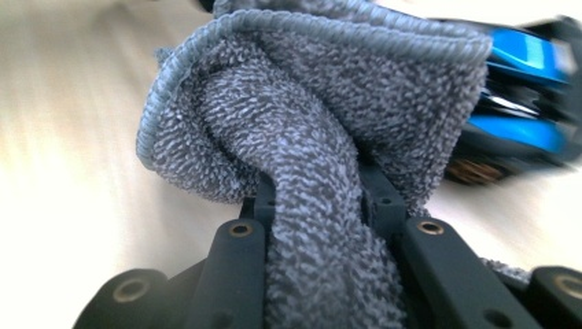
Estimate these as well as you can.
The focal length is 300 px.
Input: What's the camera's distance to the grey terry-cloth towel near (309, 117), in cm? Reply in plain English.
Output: From where the picture was taken, the grey terry-cloth towel near (309, 117) is about 8.0 centimeters away.
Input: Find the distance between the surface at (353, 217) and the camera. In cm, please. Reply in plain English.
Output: Seen from the camera, the surface at (353, 217) lies at a depth of 7.2 centimeters.
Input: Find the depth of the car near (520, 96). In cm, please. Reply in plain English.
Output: In camera coordinates, the car near (520, 96) has a depth of 11.2 centimeters.
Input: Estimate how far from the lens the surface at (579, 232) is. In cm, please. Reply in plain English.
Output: Relative to the camera, the surface at (579, 232) sits at a depth of 11.6 centimeters.
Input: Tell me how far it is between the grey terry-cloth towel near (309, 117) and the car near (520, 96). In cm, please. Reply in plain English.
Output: The real-world distance between the grey terry-cloth towel near (309, 117) and the car near (520, 96) is approximately 8.9 centimeters.
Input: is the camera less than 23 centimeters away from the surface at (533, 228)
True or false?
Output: true
